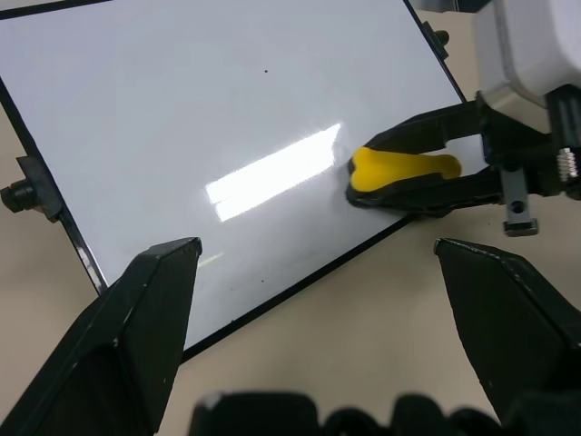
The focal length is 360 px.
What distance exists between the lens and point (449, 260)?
97mm

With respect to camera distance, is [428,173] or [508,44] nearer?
[508,44]

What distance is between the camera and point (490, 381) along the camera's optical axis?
74mm

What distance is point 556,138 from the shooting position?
98mm

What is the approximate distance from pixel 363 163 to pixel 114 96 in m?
0.116

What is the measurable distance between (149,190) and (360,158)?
0.331 feet

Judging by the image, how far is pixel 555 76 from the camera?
9.5 centimetres

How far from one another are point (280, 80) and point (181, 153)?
65 mm

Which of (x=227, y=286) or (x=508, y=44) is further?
(x=227, y=286)

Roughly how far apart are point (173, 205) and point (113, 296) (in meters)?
0.085

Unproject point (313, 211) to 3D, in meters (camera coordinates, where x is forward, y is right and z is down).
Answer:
(0.168, 0.012, -0.005)

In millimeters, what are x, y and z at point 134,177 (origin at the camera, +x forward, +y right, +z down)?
(142, -61, -17)

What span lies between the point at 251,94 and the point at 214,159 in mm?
39

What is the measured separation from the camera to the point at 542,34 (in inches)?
3.69

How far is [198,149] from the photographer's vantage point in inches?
6.10

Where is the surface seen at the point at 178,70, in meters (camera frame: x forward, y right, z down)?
(0.160, -0.049, -0.068)

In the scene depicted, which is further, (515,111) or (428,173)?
(428,173)

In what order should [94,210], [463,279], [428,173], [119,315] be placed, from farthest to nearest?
[428,173] → [94,210] → [463,279] → [119,315]

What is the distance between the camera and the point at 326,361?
0.177 m

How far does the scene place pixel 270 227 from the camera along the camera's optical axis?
0.160 m

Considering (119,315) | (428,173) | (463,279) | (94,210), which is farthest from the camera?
(428,173)

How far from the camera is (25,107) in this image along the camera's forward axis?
132 millimetres
